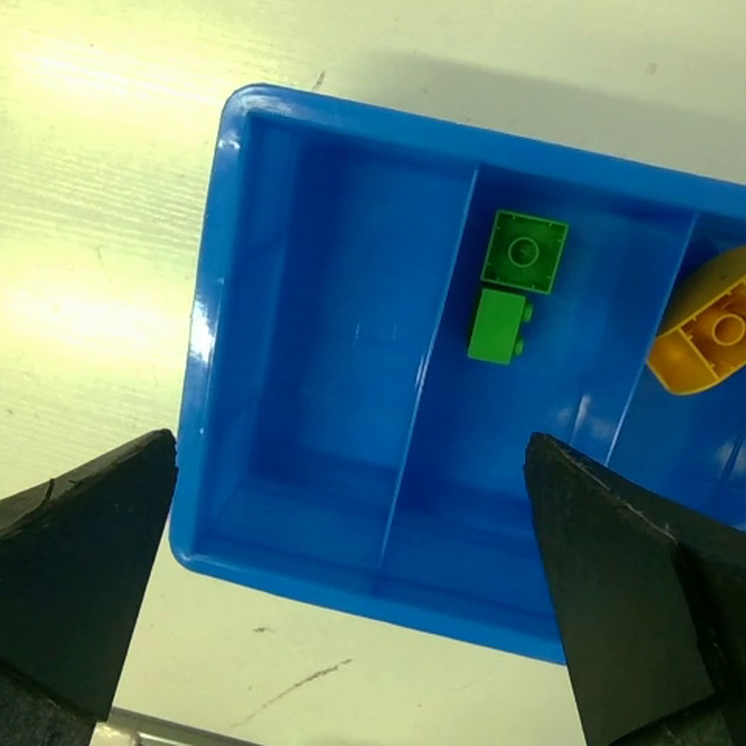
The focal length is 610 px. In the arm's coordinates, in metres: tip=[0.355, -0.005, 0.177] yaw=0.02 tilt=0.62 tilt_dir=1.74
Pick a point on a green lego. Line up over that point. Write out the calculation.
Green lego: pixel (524, 241)
Spot straight below the gripper: (398, 321)
Gap right in the picture ≈ 0.058 m
Gap up in the picture ≈ 0.040 m
Picture right, in the arm's axes = (cos(yaw), sin(yaw)) = (cos(0.02), sin(0.02)) = (1.000, 0.020)
Picture up, in the arm's axes = (-sin(yaw), cos(yaw)) = (-0.020, 1.000)
Move = gap right * picture right + gap up * picture up = 0.058 * (1.000, 0.020) + 0.040 * (-0.020, 1.000) = (0.057, 0.041) m
New position = tip + move = (0.355, -0.005) + (0.057, 0.041) = (0.412, 0.036) m
Length of the move = sqrt(0.057^2 + 0.041^2) = 0.070 m
Already lined up (within 0.02 m)? 0.070 >= 0.02, so no
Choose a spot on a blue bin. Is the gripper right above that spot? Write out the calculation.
Blue bin: pixel (352, 451)
Spot straight below the gripper: (398, 321)
Gap right in the picture ≈ -0.024 m
Gap up in the picture ≈ -0.072 m
Picture right, in the arm's axes = (cos(yaw), sin(yaw)) = (cos(0.02), sin(0.02)) = (1.000, 0.020)
Picture up, in the arm's axes = (-sin(yaw), cos(yaw)) = (-0.020, 1.000)
Move = gap right * picture right + gap up * picture up = -0.024 * (1.000, 0.020) + (-0.072) * (-0.020, 1.000) = (-0.023, -0.072) m
New position = tip + move = (0.355, -0.005) + (-0.023, -0.072) = (0.332, -0.077) m
Length of the move = sqrt((-0.023)^2 + (-0.072)^2) = 0.076 m
Lined up (within 0.02 m)? 0.076 >= 0.02, so no
